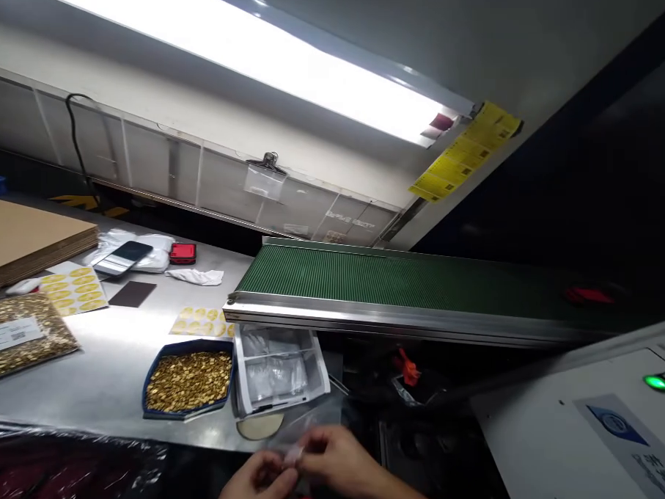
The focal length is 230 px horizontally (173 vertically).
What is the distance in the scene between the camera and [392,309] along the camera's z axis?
565 mm

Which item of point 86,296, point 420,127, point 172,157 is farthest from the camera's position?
point 172,157

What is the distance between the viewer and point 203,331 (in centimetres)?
62.6

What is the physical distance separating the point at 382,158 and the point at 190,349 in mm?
841

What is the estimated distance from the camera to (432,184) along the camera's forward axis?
1.824ft

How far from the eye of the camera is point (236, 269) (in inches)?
34.47

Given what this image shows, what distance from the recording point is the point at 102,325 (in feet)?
1.842

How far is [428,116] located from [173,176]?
2.512 feet

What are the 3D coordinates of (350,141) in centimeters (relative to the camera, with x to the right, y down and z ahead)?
(5.1, -41.0, 65.2)

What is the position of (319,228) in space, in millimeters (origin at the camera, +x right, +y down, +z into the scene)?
(-50, -103, 852)

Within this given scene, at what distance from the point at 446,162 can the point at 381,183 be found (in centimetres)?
22.9

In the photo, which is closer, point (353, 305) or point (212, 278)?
point (353, 305)

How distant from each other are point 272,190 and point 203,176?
225mm

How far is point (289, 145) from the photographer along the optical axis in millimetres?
651

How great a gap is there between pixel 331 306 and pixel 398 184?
0.526 meters

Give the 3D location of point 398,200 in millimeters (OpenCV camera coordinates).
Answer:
(215, -215, 749)

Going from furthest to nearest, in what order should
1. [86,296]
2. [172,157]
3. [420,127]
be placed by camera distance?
[172,157] → [86,296] → [420,127]

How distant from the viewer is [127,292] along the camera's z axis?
648mm

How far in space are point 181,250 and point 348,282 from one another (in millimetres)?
610

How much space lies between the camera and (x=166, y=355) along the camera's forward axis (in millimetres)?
522

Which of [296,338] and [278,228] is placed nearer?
[296,338]

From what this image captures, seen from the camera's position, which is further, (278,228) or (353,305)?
(278,228)

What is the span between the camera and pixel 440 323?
578mm
